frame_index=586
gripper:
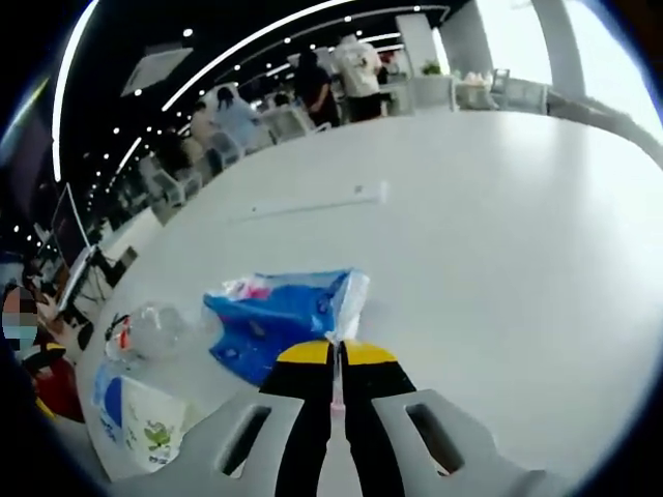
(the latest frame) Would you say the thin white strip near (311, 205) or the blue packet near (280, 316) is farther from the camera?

The thin white strip.

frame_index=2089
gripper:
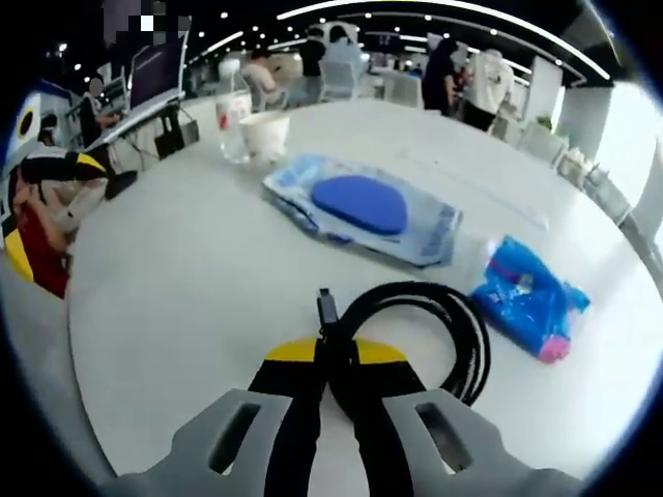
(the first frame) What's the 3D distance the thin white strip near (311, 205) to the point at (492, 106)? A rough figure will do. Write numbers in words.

Two thousand four hundred twenty millimetres.

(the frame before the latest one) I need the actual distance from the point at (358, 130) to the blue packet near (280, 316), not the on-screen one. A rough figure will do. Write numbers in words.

Six hundred fifty-nine millimetres.

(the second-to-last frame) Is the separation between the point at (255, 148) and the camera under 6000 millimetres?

Yes.

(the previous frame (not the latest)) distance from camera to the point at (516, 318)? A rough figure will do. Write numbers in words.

One hundred twelve millimetres.

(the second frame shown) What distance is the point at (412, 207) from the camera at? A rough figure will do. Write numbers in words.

Two hundred twenty-one millimetres.

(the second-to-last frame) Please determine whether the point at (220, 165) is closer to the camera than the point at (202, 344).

No.

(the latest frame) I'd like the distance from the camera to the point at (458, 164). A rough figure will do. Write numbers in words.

Three hundred fifty millimetres.

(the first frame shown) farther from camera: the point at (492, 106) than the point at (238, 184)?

Yes.

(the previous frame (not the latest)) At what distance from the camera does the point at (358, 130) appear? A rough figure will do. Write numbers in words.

Six hundred thirty-eight millimetres.

